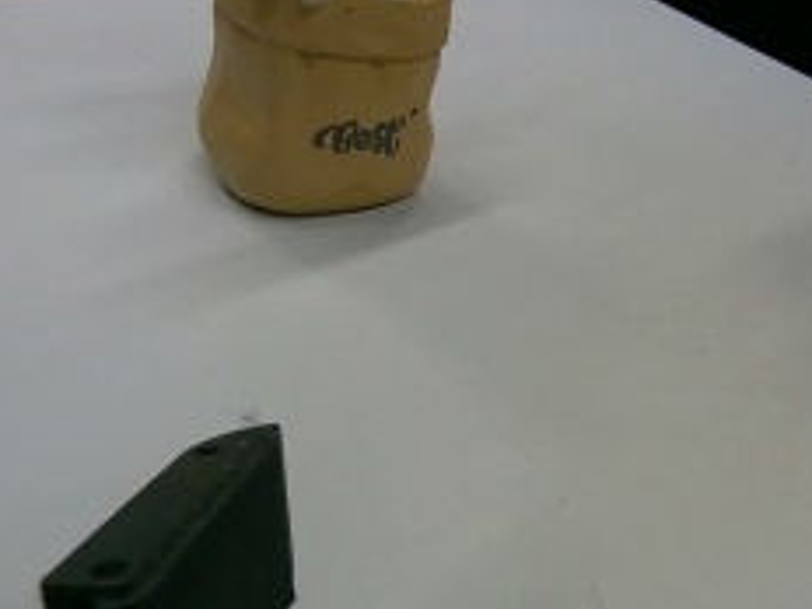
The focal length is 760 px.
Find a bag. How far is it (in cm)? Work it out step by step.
Pixel: (320, 110)
Opposite edges: (201, 105), (428, 105)
Size in pixels = 428 - 201 = 227 px
True size ≈ 7.8 cm
Distance = focal length * true size / size in pixels = 760 * 7.8 / 227 = 26.1 cm
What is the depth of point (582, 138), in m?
0.38
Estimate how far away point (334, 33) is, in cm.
23.1
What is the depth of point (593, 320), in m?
0.27
